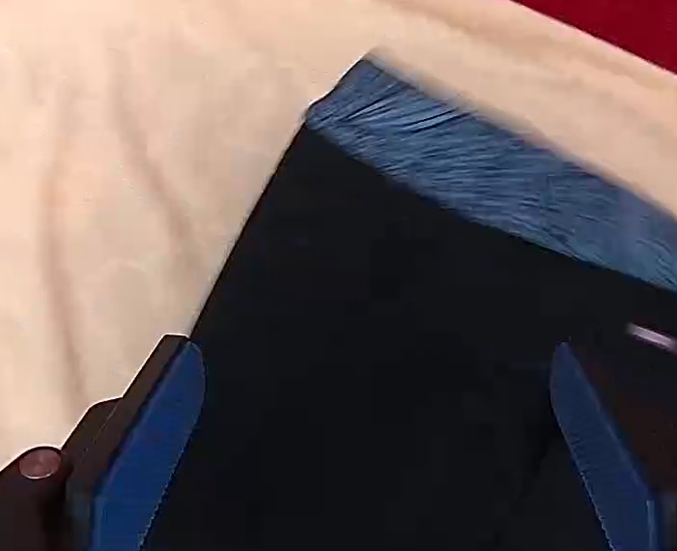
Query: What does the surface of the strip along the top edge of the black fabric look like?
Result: It is blue with many fine, streaky lines or creases.
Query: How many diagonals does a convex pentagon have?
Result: A convex pentagon has five diagonals.
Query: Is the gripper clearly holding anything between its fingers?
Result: No, nothing clearly gripped
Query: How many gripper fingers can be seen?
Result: Two
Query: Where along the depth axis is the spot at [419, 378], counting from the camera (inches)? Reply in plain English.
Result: It's 7.8 inches away.
